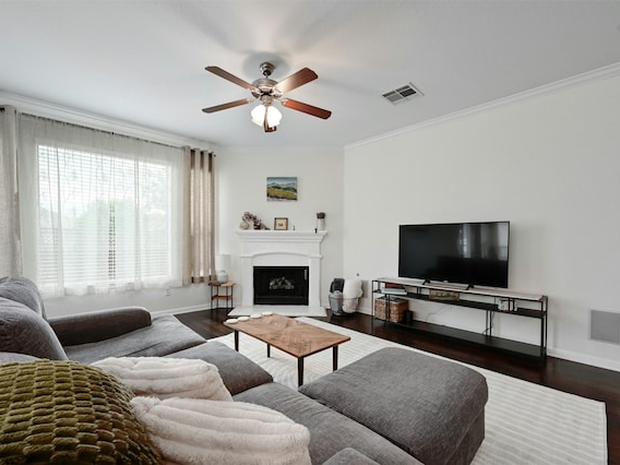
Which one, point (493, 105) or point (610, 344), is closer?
point (610, 344)

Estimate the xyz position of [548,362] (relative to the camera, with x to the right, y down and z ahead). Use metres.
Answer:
(2.34, 1.28, 2.92)

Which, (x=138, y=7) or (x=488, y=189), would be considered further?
(x=488, y=189)

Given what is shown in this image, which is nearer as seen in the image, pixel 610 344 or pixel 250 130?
pixel 610 344

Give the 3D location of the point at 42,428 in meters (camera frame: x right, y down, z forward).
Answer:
(-0.41, 0.30, 0.44)

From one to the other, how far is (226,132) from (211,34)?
2128mm

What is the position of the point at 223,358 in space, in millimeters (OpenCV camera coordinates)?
(-527, 762, 1736)

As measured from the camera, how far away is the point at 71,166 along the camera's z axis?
357 cm

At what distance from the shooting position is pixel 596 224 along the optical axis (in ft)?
9.46

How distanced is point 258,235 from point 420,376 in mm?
3749

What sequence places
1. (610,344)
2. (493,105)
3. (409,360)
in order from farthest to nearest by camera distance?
(493,105) → (610,344) → (409,360)

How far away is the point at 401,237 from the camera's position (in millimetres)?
4112

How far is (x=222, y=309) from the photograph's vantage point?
4780mm

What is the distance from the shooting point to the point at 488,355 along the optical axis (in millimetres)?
3056

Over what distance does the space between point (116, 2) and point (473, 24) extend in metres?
2.54

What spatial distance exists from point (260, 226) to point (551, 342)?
4.07 metres

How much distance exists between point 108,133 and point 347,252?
3.94 metres

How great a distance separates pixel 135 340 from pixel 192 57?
2370 millimetres

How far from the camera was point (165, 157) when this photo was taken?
4.36 meters

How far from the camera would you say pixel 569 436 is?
1840 millimetres

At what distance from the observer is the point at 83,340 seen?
6.73 feet

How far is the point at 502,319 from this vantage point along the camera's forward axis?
338cm

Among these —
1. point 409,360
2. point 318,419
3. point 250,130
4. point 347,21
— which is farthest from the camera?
point 250,130
